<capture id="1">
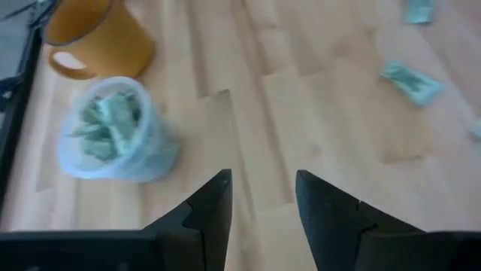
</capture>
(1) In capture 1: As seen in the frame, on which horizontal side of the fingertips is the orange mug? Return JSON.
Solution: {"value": "left"}
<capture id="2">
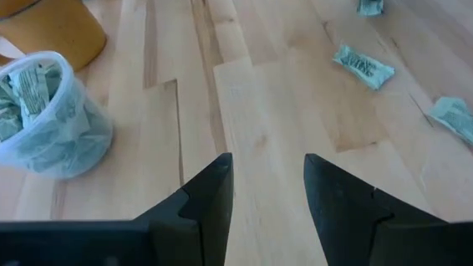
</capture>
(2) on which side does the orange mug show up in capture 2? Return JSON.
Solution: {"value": "left"}
